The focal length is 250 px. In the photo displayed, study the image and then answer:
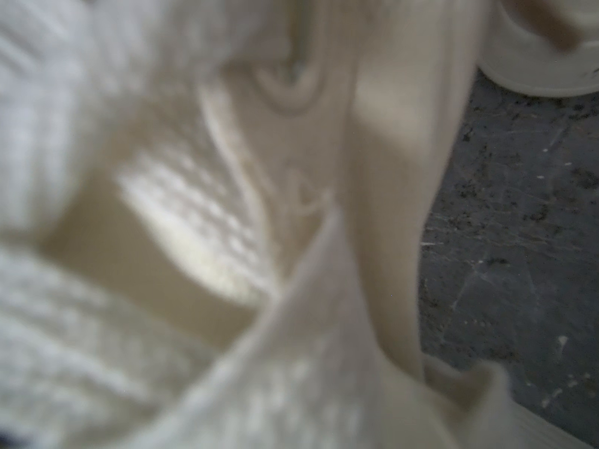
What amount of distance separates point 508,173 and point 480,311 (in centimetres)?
7.0

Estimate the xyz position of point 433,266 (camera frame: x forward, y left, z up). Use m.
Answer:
(0.138, -0.075, -0.022)

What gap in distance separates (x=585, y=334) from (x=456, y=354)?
5.3cm

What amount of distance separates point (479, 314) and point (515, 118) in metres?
0.101

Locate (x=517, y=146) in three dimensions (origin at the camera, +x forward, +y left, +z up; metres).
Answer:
(0.130, -0.117, 0.039)

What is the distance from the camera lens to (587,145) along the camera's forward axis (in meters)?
0.118

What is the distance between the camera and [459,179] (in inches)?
5.51

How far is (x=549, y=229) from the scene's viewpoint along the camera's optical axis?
0.389ft

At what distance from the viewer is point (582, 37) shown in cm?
9.6

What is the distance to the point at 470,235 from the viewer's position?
0.133m

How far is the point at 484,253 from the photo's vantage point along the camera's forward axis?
129 mm

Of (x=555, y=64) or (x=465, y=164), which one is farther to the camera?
(x=465, y=164)

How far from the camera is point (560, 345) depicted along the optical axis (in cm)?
11.0

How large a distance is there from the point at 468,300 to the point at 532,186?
64mm

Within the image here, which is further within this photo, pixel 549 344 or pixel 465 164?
pixel 465 164

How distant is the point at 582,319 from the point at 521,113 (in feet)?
0.325

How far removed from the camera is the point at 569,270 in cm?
11.3

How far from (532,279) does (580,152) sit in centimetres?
6.3

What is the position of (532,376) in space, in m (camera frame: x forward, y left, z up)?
(0.112, -0.108, -0.066)

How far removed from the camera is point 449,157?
0.144 meters
